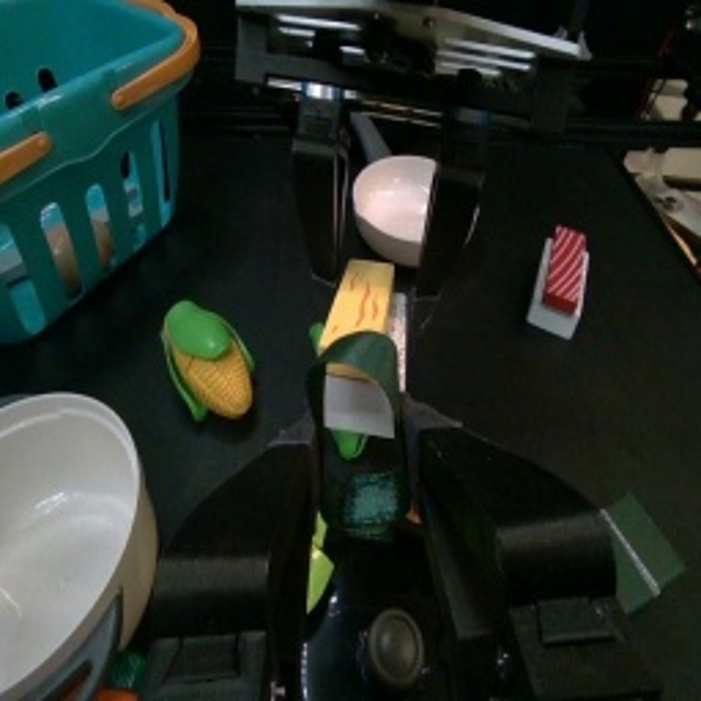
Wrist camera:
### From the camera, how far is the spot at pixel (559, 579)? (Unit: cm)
about 7.1 centimetres

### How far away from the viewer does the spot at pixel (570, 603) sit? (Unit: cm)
about 7.1 centimetres

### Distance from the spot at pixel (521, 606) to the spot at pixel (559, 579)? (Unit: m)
about 0.007 metres

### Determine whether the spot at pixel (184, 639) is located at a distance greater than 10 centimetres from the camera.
no

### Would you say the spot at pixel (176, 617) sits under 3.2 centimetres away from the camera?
no

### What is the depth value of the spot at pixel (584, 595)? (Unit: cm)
about 7.2 centimetres

